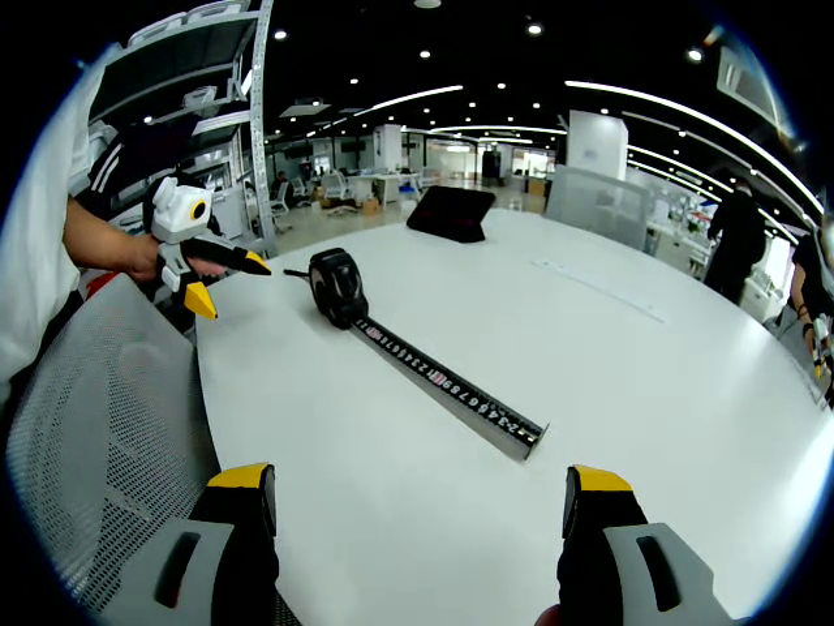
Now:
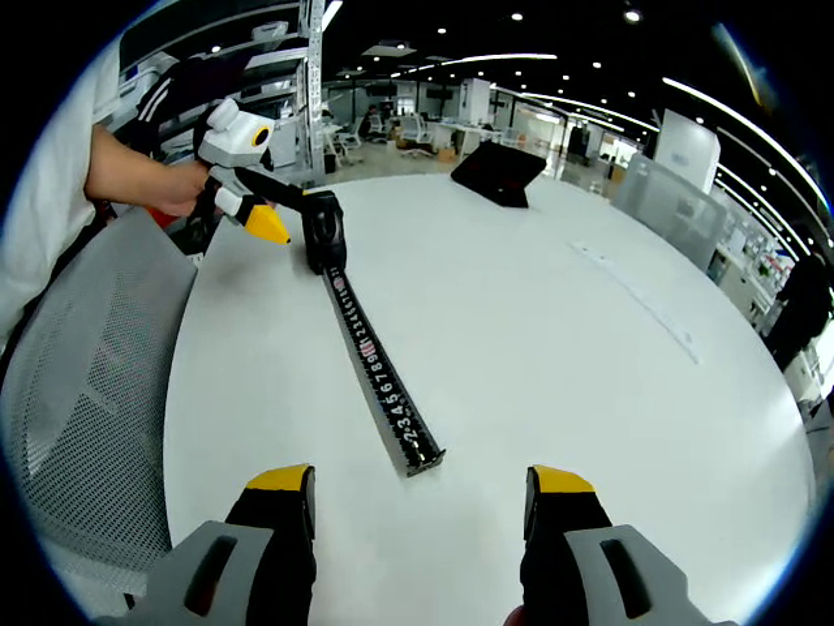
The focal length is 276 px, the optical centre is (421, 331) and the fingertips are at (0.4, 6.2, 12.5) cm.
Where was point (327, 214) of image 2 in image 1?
[350, 269]
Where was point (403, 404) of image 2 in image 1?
[495, 409]
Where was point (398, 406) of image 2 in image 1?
[491, 411]
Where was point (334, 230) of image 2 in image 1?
[356, 284]
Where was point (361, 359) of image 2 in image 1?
[438, 387]
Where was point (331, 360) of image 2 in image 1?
[403, 397]
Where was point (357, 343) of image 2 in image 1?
[426, 376]
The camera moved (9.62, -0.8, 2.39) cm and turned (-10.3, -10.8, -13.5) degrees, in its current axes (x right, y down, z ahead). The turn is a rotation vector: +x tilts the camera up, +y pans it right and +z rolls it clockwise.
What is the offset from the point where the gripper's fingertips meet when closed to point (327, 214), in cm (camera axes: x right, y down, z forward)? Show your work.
In image 1: (350, 269)
Lens distortion: too large to triangulate
Depth by eye ~ 26.2 cm
Right of the camera ~ -9.9 cm
Down from the camera ~ -12.4 cm
From the fingertips = (right, down, depth) - fingertips = (-9.9, -12.4, 26.2) - (0.4, 6.2, 12.5) = (-10.3, -18.6, 13.7) cm
Between the fingers? no
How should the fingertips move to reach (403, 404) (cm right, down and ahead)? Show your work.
In image 1: (495, 409)
Lens distortion: small
With the camera's turn undone = (495, 409) rotated by (10.3, 10.8, 13.5) degrees = (534, 383)
Disparity in x = 534 - 403 = 131 px
Pixels from centre = 534 - 421 = 113 px
Depth = (focal length * move right - pixels from centre * move ahead) / disparity = (276 * 9.62 - 113 * 2.39) / 131 = (2655.12 - 270.07) / 131 = 2385.05 / 131 = 18.2 cm
Right of the camera ~ -1.2 cm
Down from the camera ~ 5.0 cm
From the fingertips = (right, down, depth) - fingertips = (-1.2, 5.0, 18.2) - (0.4, 6.2, 12.5) = (-1.6, -1.2, 5.7) cm
Between the fingers? no
